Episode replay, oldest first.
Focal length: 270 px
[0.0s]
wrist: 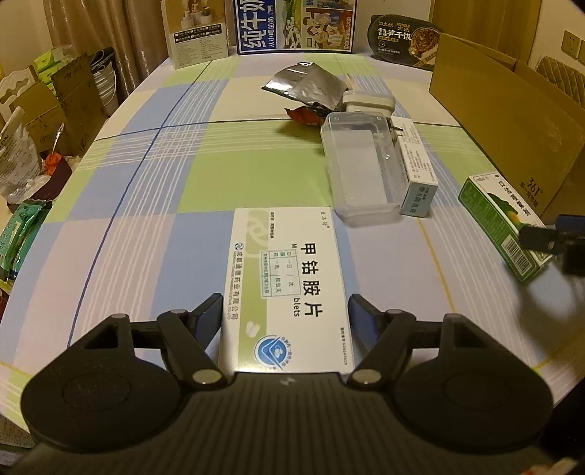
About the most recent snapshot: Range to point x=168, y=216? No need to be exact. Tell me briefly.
Around 232 millimetres.
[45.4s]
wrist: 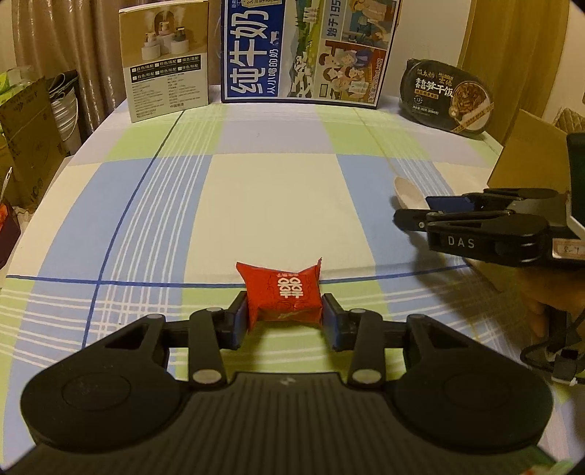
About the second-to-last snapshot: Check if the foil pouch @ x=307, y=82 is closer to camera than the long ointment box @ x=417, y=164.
No.
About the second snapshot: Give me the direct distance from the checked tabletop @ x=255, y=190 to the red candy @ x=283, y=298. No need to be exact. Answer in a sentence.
The distance is about 140 millimetres.
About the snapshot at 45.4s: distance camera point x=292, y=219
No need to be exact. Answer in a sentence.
It's roughly 235 millimetres from the lens.
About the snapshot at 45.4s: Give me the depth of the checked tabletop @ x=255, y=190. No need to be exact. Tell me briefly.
About 258 millimetres.
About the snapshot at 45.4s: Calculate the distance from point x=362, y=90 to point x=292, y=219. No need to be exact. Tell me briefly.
roughly 327 millimetres
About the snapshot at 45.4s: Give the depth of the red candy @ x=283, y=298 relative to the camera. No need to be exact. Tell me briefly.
Looks like 142 millimetres.
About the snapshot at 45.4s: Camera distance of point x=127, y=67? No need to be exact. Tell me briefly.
Roughly 285 millimetres.
